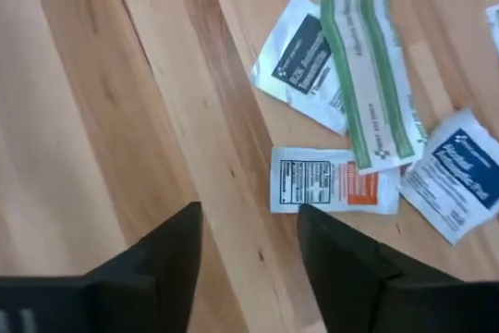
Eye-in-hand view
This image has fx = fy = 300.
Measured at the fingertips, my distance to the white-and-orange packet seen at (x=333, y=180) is 62 mm.
